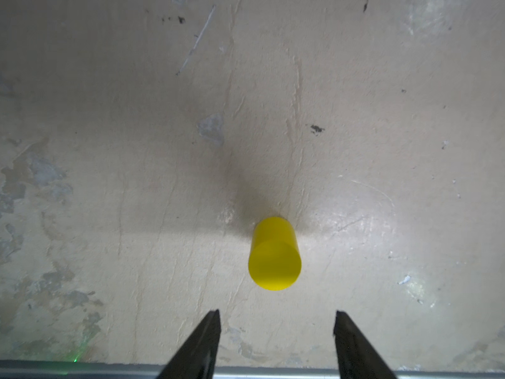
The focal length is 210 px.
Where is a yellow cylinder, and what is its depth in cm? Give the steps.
Location: (275, 262)
Endpoints: (250, 253), (299, 253)
Span in the image = 299 - 250 = 49 px
True span ≈ 2.6 cm
Depth = focal length × true span / span in the image = 210 × 2.6 / 49 = 11.1 cm
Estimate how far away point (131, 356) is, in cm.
16.8
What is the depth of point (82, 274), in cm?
15.1
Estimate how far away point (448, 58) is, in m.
0.12
